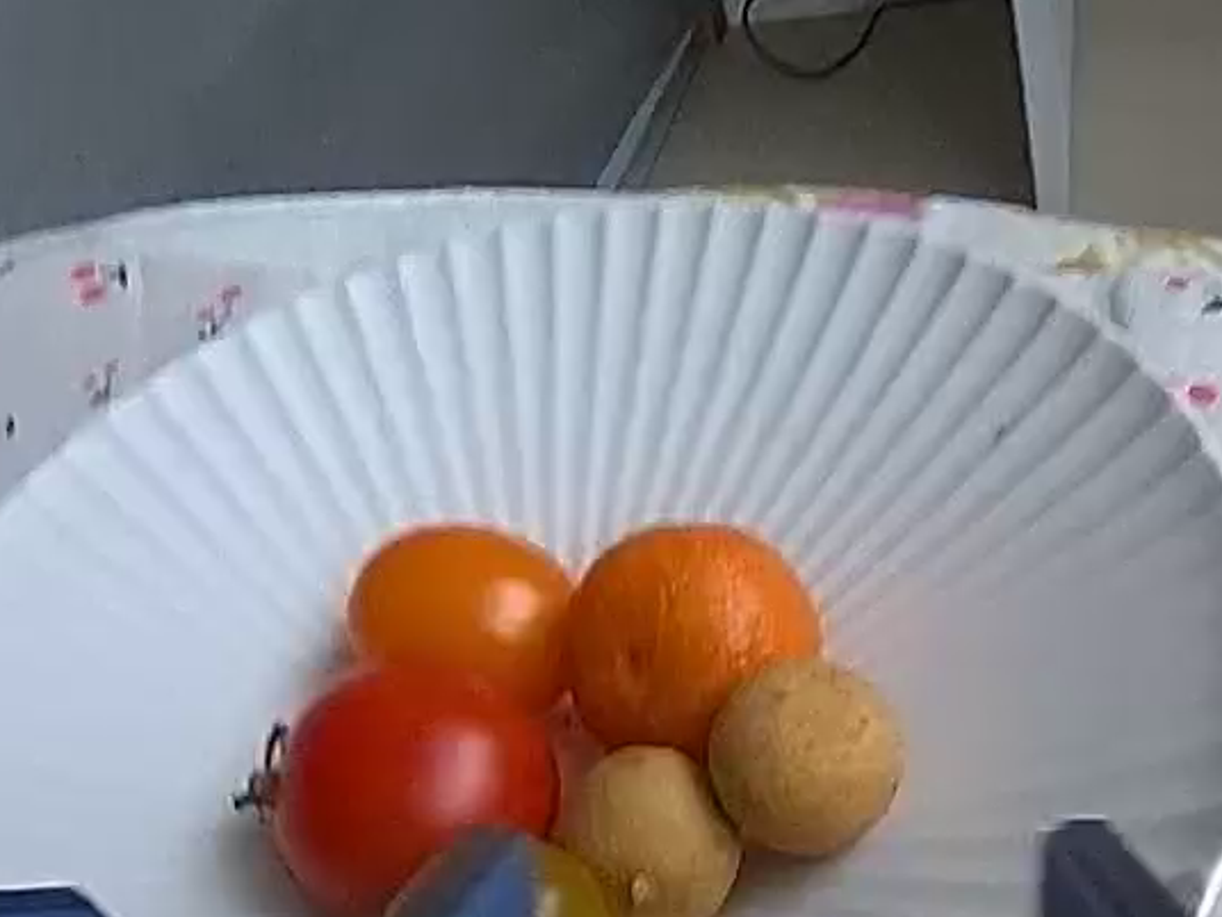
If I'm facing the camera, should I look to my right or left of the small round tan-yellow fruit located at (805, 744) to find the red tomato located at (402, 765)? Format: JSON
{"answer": "right"}
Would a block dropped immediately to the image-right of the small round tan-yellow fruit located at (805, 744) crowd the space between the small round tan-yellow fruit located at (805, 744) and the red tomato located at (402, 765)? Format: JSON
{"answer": "no"}
